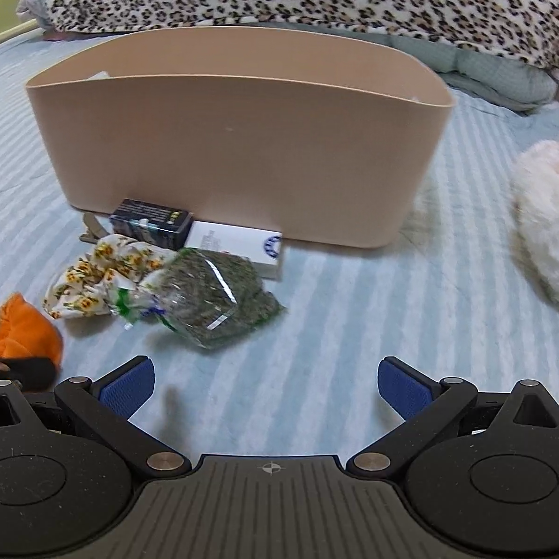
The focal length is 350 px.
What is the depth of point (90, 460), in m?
0.053
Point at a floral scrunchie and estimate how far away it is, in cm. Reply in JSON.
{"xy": [103, 272], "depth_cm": 19.0}
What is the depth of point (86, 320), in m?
0.192
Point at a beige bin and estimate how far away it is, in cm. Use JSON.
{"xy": [236, 147], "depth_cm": 18.4}
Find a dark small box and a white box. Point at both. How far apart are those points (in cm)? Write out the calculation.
Dark small box: at (151, 224), depth ~ 21.3 cm
White box: at (239, 244), depth ~ 22.0 cm
Difference in the image plane ~ 5.8 cm
Depth difference = 22.0 - 21.3 = 0.7 cm
Straight-line distance = sqrt(difference in the image plane**2 + depth difference**2) = sqrt(5.8**2 + 0.7**2) = 5.8 cm
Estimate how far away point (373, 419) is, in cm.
17.1
